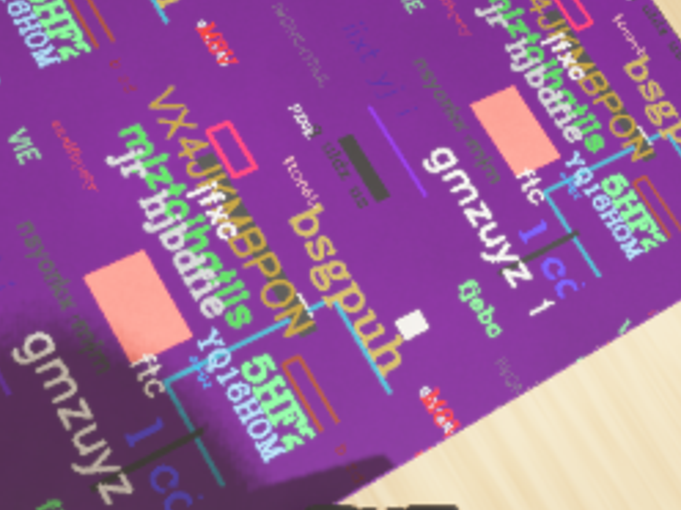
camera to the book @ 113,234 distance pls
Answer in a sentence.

Relative to the camera, the book @ 113,234 sits at a depth of 5.4 inches.

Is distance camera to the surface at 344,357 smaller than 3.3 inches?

nope

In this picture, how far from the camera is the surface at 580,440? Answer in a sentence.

By my estimate, the surface at 580,440 is 6.1 inches from the camera.

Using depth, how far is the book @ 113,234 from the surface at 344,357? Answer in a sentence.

The actual distance between the book @ 113,234 and the surface at 344,357 is close to 1.5 inches.

